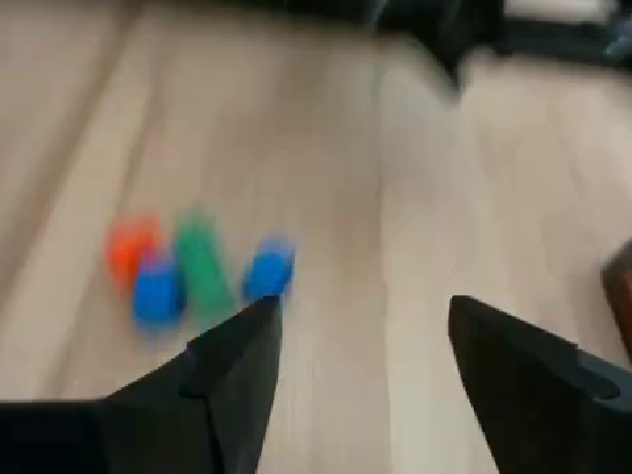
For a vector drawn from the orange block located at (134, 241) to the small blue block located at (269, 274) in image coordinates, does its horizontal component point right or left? right
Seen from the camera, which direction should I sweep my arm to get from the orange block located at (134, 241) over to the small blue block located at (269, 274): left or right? right
